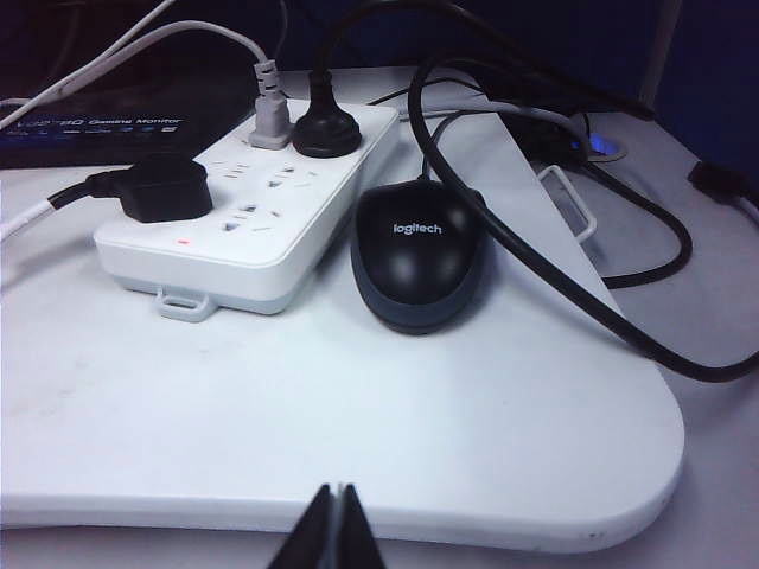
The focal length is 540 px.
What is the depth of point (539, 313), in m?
0.226
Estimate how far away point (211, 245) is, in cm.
22.0
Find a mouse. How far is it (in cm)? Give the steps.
Pixel: (418, 242)
Edges: (351, 256), (484, 256)
Apparent size = 484 - 351 = 133 px
Real size ~ 5.6 cm
Distance = focal length * real size / apparent size = 540 * 5.6 / 133 = 22.7 cm
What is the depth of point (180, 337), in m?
0.214
